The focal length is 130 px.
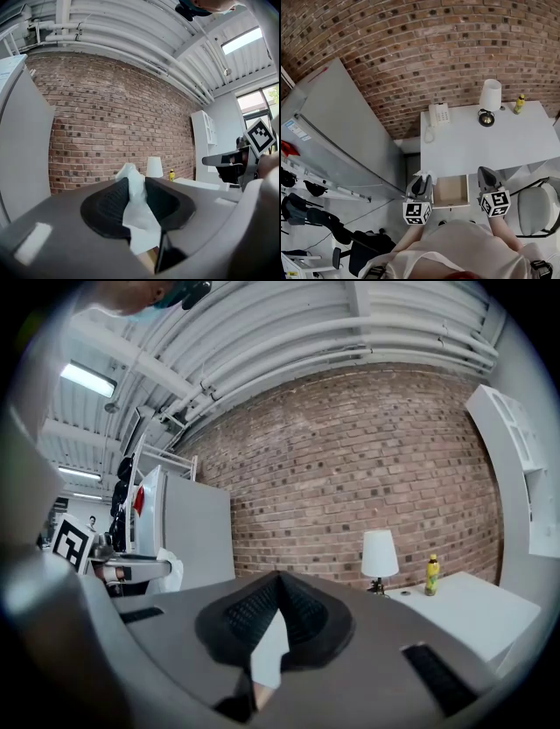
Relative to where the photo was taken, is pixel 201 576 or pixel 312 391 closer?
pixel 201 576

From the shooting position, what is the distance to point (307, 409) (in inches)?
35.94

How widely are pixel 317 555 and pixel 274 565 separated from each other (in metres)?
0.305

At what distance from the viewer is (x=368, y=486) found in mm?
711

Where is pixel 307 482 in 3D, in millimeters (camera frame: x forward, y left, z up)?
(853, -171, 164)

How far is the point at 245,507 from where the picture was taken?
3.334 ft

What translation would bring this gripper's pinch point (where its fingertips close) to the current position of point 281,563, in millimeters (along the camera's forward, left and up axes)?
(754, -6, -336)

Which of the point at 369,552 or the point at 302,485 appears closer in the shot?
the point at 369,552

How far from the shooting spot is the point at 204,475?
1.280 metres

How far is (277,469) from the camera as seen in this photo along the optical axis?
948 millimetres

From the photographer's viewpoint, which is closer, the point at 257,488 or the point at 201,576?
the point at 201,576

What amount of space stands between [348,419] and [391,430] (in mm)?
314

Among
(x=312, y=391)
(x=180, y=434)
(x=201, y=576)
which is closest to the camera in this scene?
(x=201, y=576)

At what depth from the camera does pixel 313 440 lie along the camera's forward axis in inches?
34.20

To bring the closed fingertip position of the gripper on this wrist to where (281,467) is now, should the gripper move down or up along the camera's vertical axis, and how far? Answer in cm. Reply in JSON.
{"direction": "up", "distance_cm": 34.1}

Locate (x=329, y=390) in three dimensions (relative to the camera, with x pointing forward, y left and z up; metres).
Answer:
(0.864, -0.402, 0.980)

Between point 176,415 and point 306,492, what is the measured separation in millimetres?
1874

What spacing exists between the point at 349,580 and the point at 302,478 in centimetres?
70.8

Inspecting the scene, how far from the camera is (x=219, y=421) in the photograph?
1.318 m

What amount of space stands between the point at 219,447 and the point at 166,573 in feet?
4.527

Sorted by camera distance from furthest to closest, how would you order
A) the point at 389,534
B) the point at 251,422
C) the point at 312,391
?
the point at 251,422 > the point at 312,391 > the point at 389,534

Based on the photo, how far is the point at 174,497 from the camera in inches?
23.12

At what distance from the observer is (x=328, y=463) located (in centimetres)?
81.3

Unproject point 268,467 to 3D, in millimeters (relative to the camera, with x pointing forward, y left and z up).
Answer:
(976, 93, 302)

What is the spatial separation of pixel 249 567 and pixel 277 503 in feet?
1.779

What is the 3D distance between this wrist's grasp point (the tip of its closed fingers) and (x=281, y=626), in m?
0.604

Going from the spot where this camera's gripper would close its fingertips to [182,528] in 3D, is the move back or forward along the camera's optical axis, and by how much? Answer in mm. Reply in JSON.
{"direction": "forward", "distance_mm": 505}
